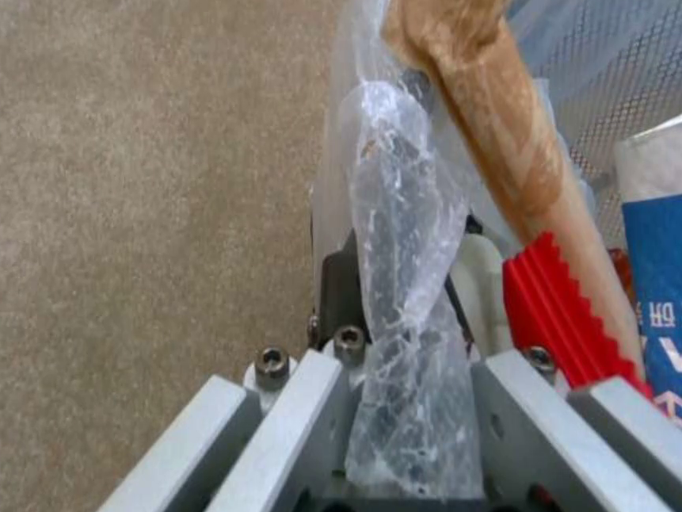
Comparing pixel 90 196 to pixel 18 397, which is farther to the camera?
pixel 90 196

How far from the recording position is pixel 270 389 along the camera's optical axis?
9.1 centimetres

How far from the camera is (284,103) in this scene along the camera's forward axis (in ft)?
1.632

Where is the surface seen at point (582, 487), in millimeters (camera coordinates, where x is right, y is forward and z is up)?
(38, 62, -27)

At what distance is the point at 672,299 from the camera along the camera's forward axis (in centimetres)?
11.4

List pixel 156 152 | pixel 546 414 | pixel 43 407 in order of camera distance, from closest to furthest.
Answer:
1. pixel 546 414
2. pixel 43 407
3. pixel 156 152

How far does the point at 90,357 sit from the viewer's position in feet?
1.078

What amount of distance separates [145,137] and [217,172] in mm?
90

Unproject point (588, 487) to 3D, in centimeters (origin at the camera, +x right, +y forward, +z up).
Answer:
(3.8, 6.1, -2.7)

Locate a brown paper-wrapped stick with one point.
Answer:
(493,112)

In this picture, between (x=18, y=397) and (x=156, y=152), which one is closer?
(x=18, y=397)

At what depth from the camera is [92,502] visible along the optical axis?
0.286 meters

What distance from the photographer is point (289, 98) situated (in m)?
0.501

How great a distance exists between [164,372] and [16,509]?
0.114 meters

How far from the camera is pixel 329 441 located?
0.083 meters

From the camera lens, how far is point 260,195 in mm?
430

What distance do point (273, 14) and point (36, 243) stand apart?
0.383 metres

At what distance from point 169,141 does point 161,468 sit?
0.431m
